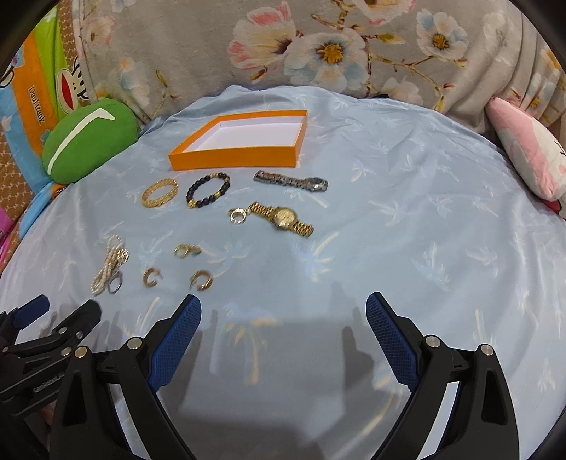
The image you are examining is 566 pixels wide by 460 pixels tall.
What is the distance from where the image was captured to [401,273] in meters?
0.159

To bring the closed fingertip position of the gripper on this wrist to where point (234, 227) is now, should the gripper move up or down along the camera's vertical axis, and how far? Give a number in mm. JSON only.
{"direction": "up", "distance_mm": 47}

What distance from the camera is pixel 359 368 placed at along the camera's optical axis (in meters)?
0.112

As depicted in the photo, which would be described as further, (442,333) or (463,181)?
(463,181)

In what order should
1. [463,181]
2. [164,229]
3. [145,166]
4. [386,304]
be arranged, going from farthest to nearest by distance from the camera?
[145,166] > [463,181] > [164,229] > [386,304]

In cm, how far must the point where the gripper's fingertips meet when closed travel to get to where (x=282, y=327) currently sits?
2.4

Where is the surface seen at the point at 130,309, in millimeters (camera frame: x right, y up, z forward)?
(-132, -61, 146)

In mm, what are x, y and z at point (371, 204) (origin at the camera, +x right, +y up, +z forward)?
(94, 36, 222)

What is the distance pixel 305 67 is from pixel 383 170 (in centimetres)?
39.0

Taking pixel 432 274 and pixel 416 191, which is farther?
pixel 416 191

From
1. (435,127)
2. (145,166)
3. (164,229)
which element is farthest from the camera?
(435,127)

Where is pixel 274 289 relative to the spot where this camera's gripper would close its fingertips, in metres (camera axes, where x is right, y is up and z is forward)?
(-0.008, -0.001, 0.030)

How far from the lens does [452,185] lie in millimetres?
251

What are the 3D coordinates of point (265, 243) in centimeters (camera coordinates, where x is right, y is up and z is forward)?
(-1.7, -0.5, 19.3)

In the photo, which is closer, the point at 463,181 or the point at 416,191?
the point at 416,191

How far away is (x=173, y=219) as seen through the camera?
228mm

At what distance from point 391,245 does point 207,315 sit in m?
0.163

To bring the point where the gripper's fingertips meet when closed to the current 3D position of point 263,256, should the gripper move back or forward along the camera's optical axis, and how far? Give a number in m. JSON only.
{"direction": "forward", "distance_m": 0.052}

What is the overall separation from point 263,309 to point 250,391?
0.193ft

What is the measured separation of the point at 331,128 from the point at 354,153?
4.01 inches

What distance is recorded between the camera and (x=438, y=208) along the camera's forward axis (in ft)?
0.704

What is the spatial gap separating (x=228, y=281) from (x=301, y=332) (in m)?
0.069

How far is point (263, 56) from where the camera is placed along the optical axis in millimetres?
412

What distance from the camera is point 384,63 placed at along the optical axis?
1.272ft

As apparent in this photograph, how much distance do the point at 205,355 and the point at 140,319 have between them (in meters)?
0.068

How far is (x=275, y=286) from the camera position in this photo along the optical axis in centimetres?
16.0

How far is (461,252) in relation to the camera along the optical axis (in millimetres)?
166
